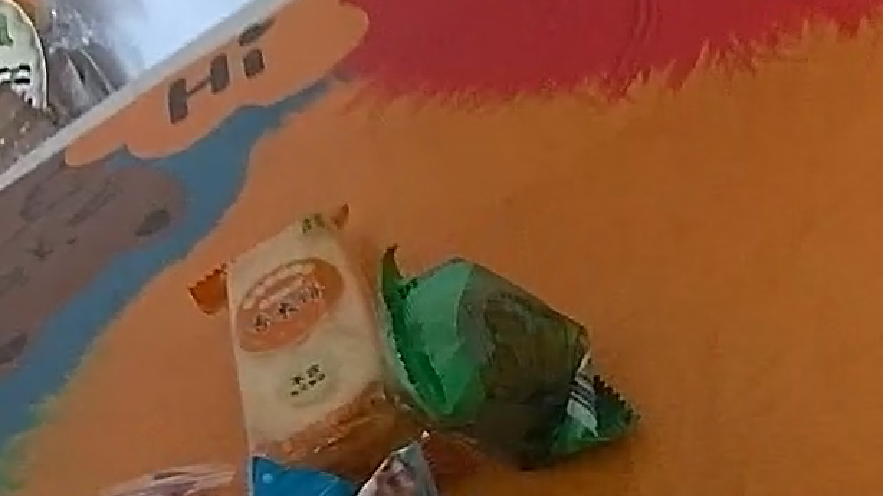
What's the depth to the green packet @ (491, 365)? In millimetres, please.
198 mm
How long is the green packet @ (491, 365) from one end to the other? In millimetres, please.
55 mm
